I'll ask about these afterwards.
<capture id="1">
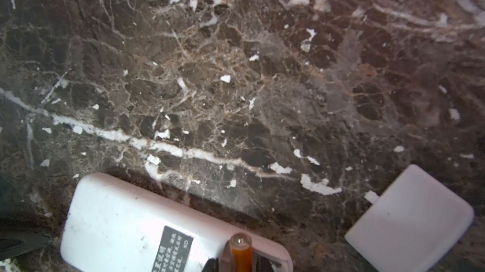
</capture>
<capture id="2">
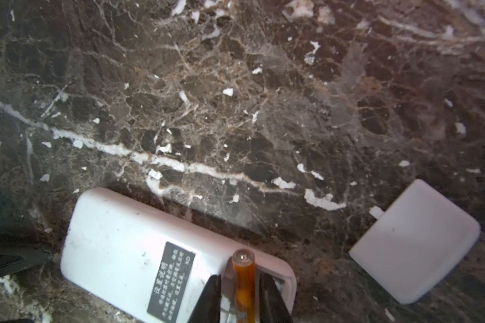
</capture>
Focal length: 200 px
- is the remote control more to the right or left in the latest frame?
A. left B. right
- A
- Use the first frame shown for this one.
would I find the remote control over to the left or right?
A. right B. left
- B
